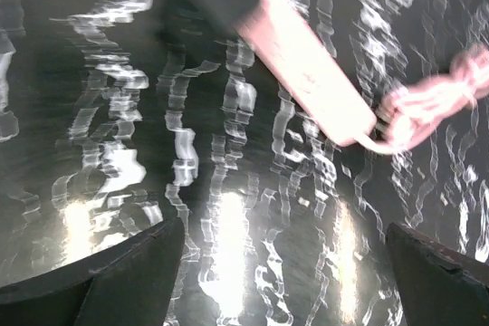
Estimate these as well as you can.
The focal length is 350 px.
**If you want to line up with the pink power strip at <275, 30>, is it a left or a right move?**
left

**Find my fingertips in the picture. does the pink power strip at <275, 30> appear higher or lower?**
higher

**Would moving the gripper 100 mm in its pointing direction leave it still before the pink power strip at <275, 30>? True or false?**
true

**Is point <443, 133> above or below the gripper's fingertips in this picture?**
above

